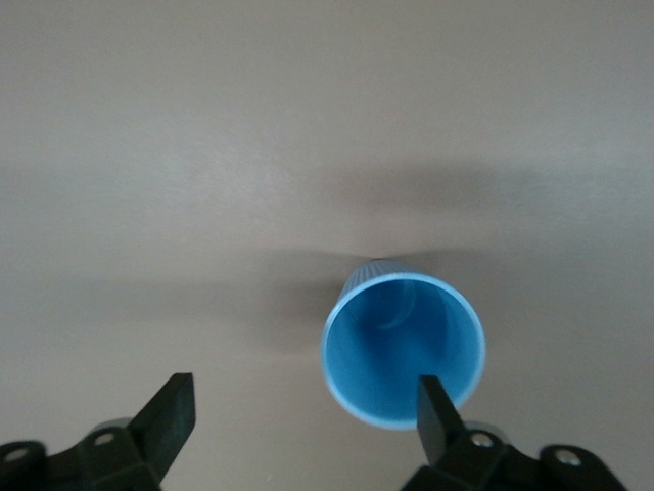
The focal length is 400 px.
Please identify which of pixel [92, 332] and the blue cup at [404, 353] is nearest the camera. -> The blue cup at [404, 353]
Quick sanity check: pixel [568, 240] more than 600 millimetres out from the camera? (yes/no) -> No
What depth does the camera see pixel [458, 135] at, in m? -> About 0.275 metres
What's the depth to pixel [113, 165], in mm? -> About 282 millimetres
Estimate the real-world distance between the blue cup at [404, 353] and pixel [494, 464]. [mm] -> About 160 millimetres
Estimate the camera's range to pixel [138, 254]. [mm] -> About 293 millimetres
